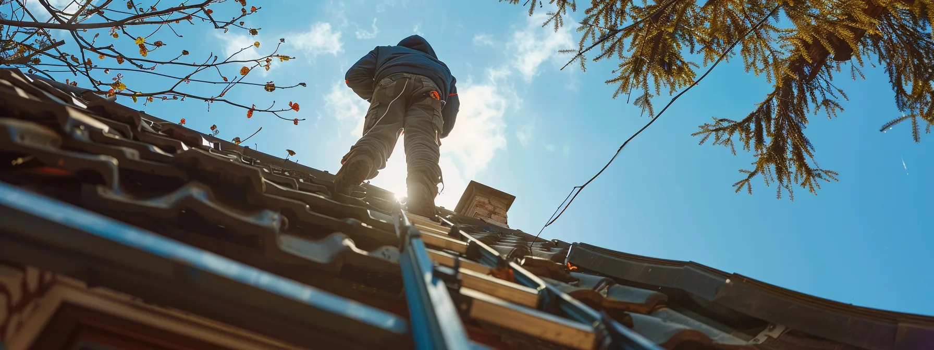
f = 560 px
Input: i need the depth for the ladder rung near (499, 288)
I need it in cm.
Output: 210.2
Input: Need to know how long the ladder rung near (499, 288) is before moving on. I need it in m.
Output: 0.301
